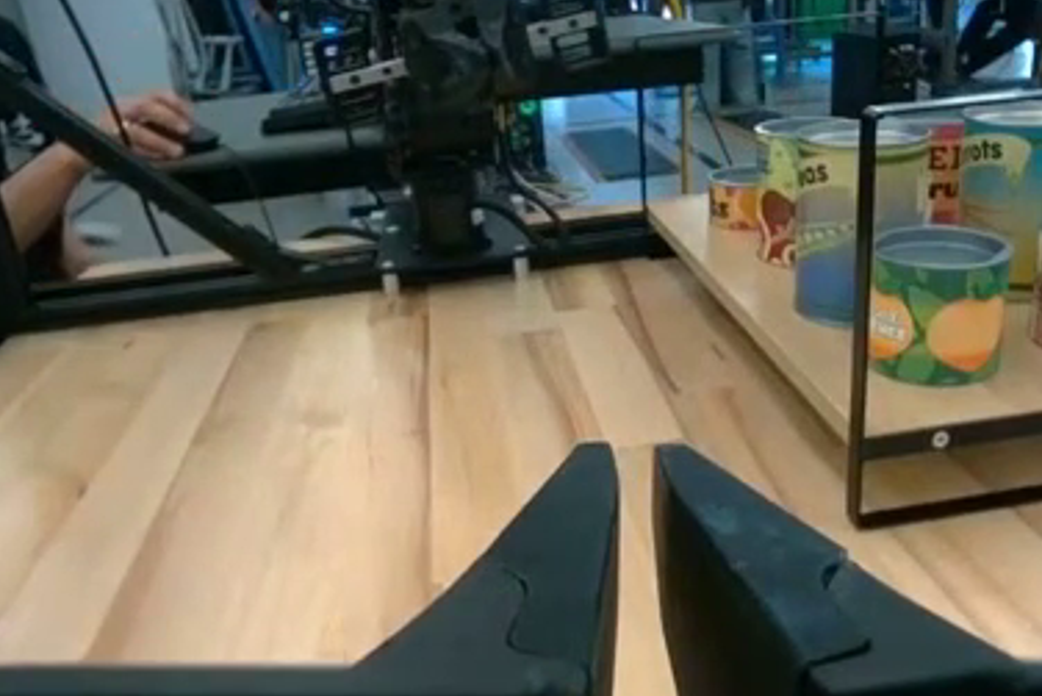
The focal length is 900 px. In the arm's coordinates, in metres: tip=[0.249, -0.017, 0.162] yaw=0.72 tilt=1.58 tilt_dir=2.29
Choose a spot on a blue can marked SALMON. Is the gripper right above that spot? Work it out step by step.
Blue can marked SALMON: pixel (1029, 140)
Going straight down, the gripper lands: below the picture
Error right in the picture ≈ 0.230 m
Error up in the picture ≈ 0.372 m
Picture right, in the arm's axes = (cos(yaw), sin(yaw)) = (cos(0.72), sin(0.72)) = (0.752, 0.659)
Picture up, in the arm's axes = (-sin(yaw), cos(yaw)) = (-0.659, 0.752)
Move = error right × picture right + error up × picture up = 0.230 × (0.752, 0.659) + 0.372 × (-0.659, 0.752) = (-0.072, 0.431) m
Goal = tip + move = (0.249, -0.017) + (-0.072, 0.431) = (0.177, 0.414) m
Length of the move = √((-0.072)² + 0.431²) = 0.437 m
Lined up (within 0.02 m)? 0.437 ≥ 0.02, so no
